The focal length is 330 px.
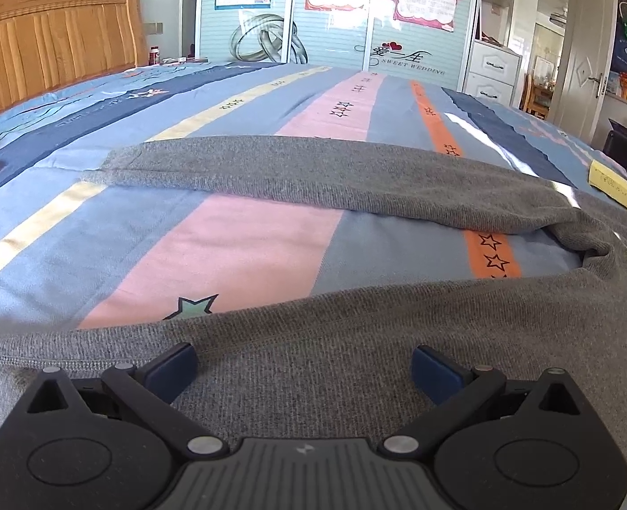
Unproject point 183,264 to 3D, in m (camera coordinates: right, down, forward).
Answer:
(-0.088, 0.006, 0.216)

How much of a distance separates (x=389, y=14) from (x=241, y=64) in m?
1.25

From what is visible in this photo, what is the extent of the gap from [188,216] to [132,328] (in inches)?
5.37

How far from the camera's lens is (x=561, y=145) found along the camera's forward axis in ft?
2.50

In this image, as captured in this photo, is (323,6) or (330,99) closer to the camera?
(330,99)

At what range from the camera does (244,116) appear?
53.5cm

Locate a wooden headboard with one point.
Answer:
(33, 45)

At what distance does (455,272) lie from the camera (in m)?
0.23

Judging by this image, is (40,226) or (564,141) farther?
(564,141)

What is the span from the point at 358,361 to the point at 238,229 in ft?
0.48

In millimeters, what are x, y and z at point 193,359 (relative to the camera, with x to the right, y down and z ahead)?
(-52, 45, 133)

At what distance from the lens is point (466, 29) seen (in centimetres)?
176.5

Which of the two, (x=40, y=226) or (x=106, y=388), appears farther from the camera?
(x=40, y=226)

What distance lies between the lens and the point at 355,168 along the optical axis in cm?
34.8

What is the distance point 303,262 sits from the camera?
226 millimetres

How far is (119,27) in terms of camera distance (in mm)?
1199

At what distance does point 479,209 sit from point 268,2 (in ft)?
8.00

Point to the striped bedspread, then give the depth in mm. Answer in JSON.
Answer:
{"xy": [233, 245], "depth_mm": 236}

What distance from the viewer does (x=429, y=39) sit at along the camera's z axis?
1.88 metres
